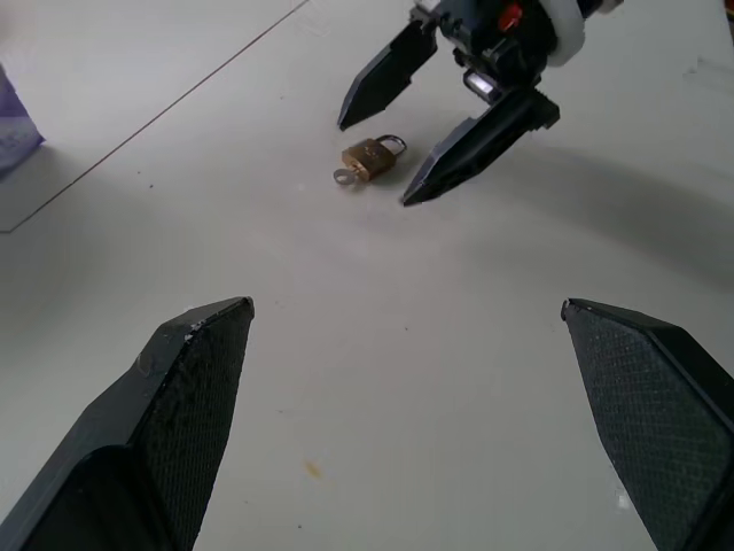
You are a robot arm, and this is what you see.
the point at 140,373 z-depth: 0.065 metres.
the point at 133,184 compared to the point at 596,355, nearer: The point at 596,355.
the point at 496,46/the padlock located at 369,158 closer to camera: The point at 496,46.
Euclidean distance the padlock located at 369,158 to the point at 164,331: 0.215 metres.
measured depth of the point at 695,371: 0.066 metres.
